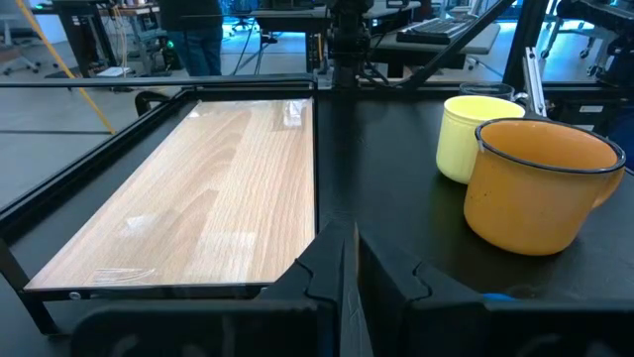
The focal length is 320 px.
Q: The orange-brown mug near <549, 169> or the yellow mug near <470, 109> — which is the hand nearer to?
A: The orange-brown mug
